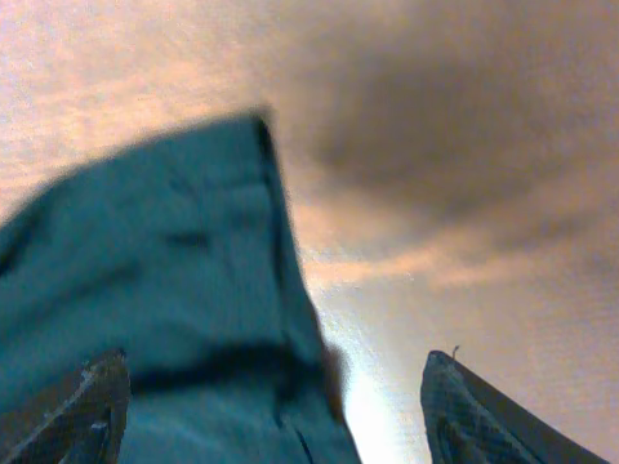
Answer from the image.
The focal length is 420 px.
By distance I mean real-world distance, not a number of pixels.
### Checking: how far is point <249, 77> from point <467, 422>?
About 18.2 cm apart.

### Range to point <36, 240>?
21.7 cm from the camera.

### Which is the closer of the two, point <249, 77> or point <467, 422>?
Point <467, 422> is nearer the lens.

